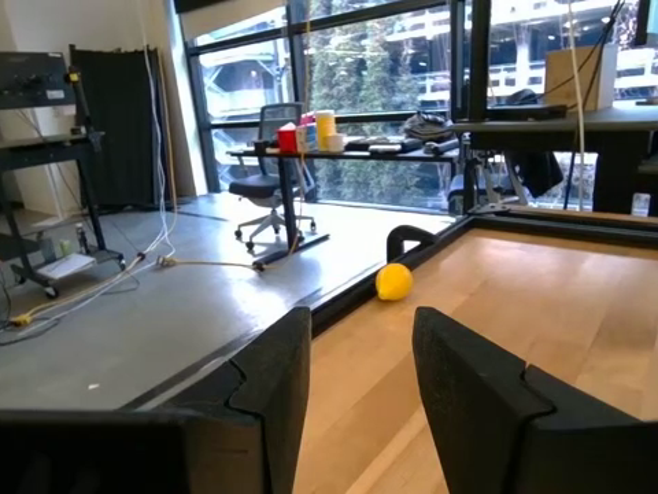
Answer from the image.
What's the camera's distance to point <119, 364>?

roughly 175.1 cm

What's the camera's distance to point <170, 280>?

roughly 251.7 cm

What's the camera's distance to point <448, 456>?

roughly 8.3 cm

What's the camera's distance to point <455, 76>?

roughly 313.3 cm

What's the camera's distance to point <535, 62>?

roughly 294.9 cm

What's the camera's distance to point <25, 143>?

roughly 250.7 cm

